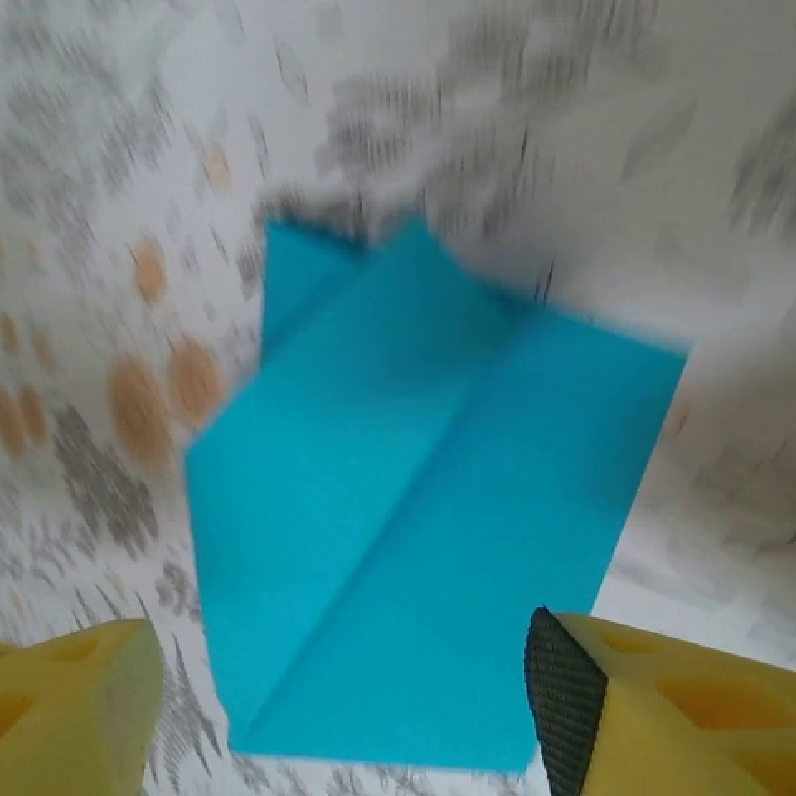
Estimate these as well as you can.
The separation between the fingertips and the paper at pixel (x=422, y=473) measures 4.3 cm.
